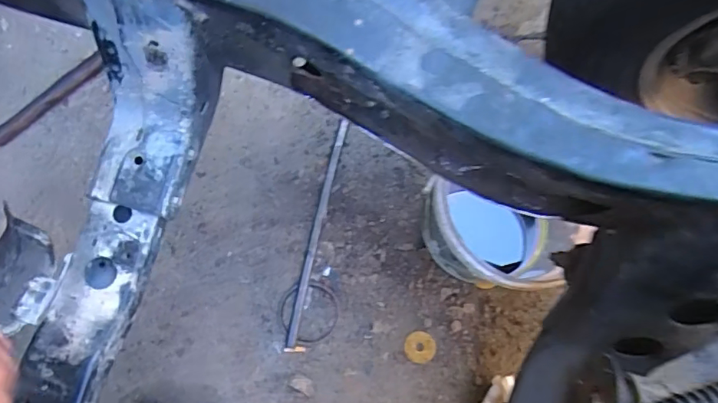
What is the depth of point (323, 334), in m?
0.973
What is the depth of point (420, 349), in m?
0.978
